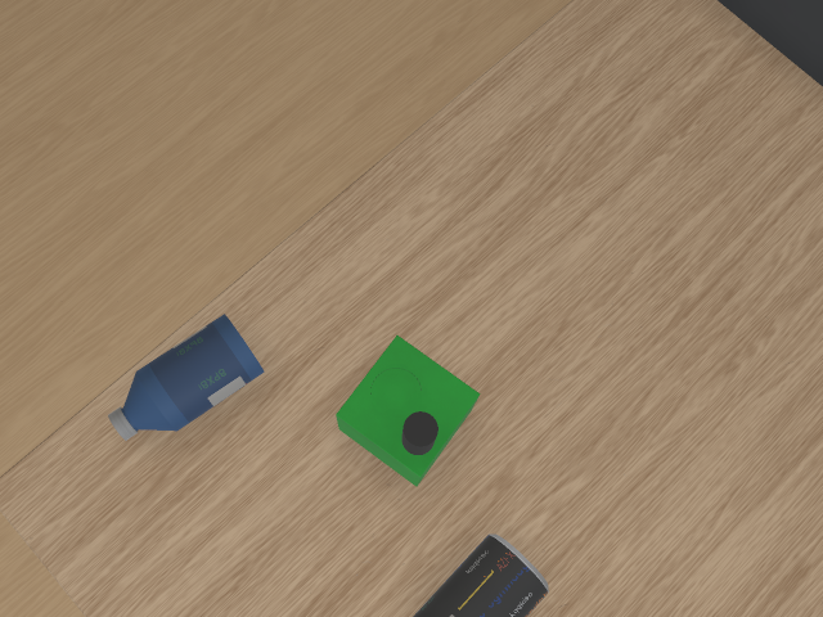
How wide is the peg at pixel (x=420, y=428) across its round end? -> 3 centimetres
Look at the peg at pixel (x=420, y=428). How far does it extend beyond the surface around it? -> 5 centimetres
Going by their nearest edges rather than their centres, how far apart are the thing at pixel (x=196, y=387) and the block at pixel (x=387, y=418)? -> 9 centimetres
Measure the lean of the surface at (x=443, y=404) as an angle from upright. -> 90 degrees
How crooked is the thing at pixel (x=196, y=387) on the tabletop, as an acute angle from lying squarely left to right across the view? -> 36 degrees
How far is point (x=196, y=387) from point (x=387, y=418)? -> 18 centimetres
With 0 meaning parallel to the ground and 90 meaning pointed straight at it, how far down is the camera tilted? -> 72 degrees
